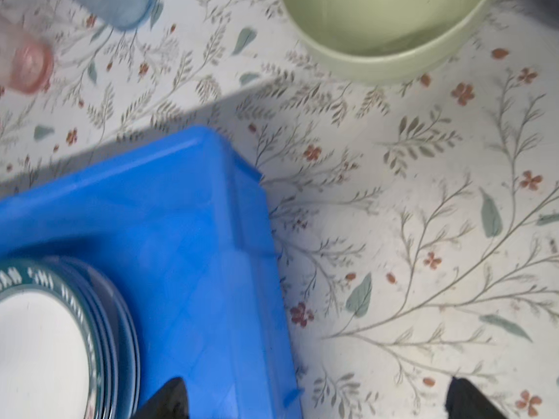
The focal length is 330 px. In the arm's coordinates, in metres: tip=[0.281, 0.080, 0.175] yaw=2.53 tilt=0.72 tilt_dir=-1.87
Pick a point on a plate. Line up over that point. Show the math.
Plate: at (8, 392)
Spot straight below the gripper: (372, 327)
Gap right in the image ≈ -0.310 m
Gap up in the image ≈ -0.056 m
Image right, in the arm's axes = (cos(yaw), sin(yaw)) = (cos(2.53), sin(2.53)) = (-0.819, 0.574)
Image up, in the arm's axes = (-sin(yaw), cos(yaw)) = (-0.574, -0.819)
Move = gap right · image right + gap up · image up = -0.310 · (-0.819, 0.574) + (-0.056) · (-0.574, -0.819) = (0.286, -0.132) m
Goal = tip + move = (0.281, 0.080) + (0.286, -0.132) = (0.567, -0.052) m
Distance to move = √(0.286² + (-0.132)²) = 0.315 m
Lined up to begin with (within 0.02 m)? 0.315 ≥ 0.02, so no
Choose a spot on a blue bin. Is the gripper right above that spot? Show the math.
Blue bin: at (161, 214)
Spot straight below the gripper: (372, 327)
Gap right in the image ≈ -0.186 m
Gap up in the image ≈ 0.088 m
Image right, in the arm's axes = (cos(yaw), sin(yaw)) = (cos(2.53), sin(2.53)) = (-0.819, 0.574)
Image up, in the arm's axes = (-sin(yaw), cos(yaw)) = (-0.574, -0.819)
Move = gap right · image right + gap up · image up = -0.186 · (-0.819, 0.574) + 0.088 · (-0.574, -0.819) = (0.102, -0.179) m
Goal = tip + move = (0.281, 0.080) + (0.102, -0.179) = (0.383, -0.099) m
Distance to move = √(0.102² + (-0.179)²) = 0.206 m
Lined up (within 0.02 m)? 0.206 ≥ 0.02, so no
